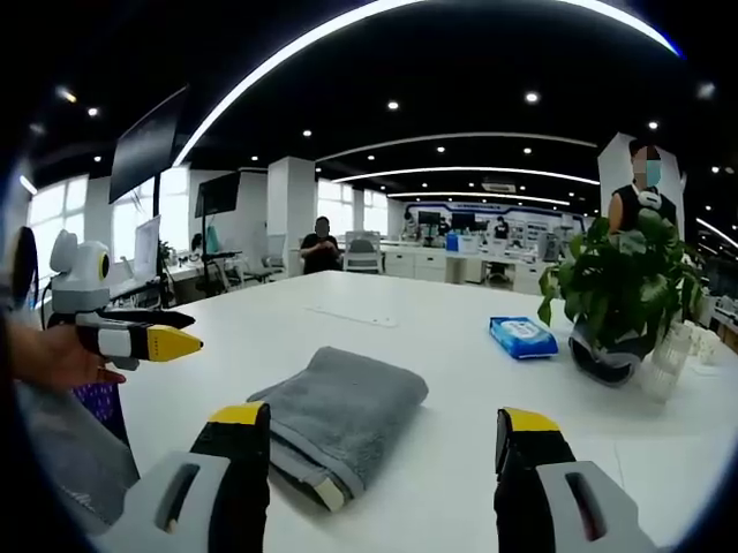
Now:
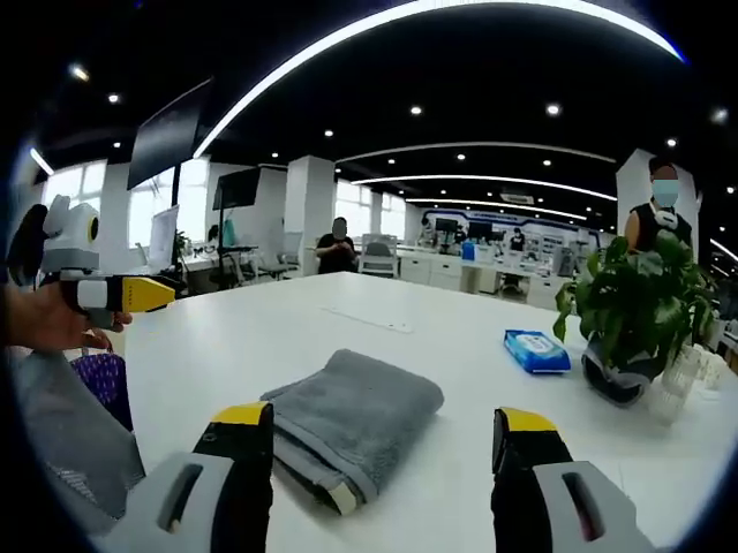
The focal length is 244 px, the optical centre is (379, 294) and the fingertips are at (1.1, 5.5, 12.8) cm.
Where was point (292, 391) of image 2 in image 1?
[276, 391]
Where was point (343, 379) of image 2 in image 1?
[326, 377]
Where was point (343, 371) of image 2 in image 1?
[326, 369]
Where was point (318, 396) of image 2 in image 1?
[302, 395]
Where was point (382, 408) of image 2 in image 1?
[365, 403]
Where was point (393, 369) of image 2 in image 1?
[377, 363]
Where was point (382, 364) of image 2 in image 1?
[366, 360]
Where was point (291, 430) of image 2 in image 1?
[276, 430]
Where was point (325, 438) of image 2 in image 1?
[310, 435]
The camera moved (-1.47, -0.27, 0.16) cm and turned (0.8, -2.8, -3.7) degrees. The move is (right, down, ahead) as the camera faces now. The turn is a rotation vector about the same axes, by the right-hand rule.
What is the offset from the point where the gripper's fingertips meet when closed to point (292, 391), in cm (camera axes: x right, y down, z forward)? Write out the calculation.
In image 1: (276, 391)
Lens distortion: too large to triangulate
Depth ≈ 26.6 cm
Right of the camera ≈ -10.6 cm
Down from the camera ≈ 11.8 cm
From the fingertips = (right, down, depth) − fingertips = (-10.6, 11.8, 26.6) − (1.1, 5.5, 12.8) = (-11.7, 6.3, 13.8) cm
Would closing now pinch that exact spot? no
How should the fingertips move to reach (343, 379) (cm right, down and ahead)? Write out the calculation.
In image 1: (326, 377)
Lens distortion: too large to triangulate
Depth ≈ 30.4 cm
Right of the camera ≈ -4.8 cm
Down from the camera ≈ 11.2 cm
From the fingertips = (right, down, depth) − fingertips = (-4.8, 11.2, 30.4) − (1.1, 5.5, 12.8) = (-5.9, 5.7, 17.6) cm
Would closing now pinch that exact spot? no
